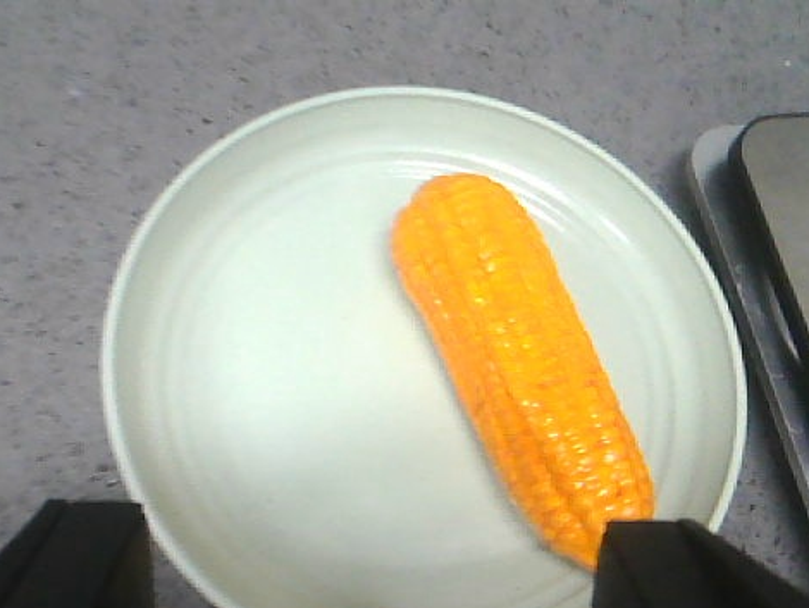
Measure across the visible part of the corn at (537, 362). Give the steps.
True size ≈ 4.4 cm
Endpoints: (460, 401), (590, 336)
Apparent size = √((590 - 460)² + (401 - 336)²) = 145 px
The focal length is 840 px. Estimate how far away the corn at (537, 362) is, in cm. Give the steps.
Depth = focal length · true size / apparent size = 840 · 4.4 / 145 = 25.5 cm
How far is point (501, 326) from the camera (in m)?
0.254
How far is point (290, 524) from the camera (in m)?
0.252
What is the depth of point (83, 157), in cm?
30.2
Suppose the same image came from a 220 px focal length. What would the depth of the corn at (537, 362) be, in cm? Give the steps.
Depth = focal length · true size / apparent size = 220 · 4.4 / 145 = 6.7 cm
